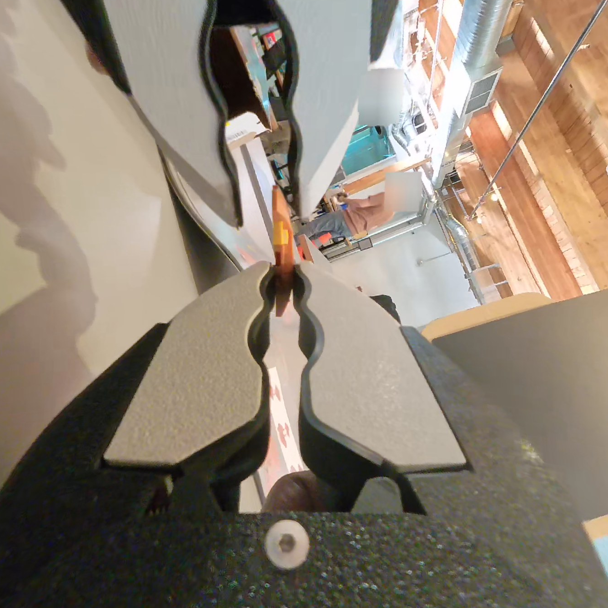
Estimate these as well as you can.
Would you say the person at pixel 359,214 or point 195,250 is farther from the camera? The person at pixel 359,214
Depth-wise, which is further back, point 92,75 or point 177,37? Point 92,75
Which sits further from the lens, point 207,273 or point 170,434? Point 207,273
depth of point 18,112 6.0 inches
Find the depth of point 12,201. 5.3 inches
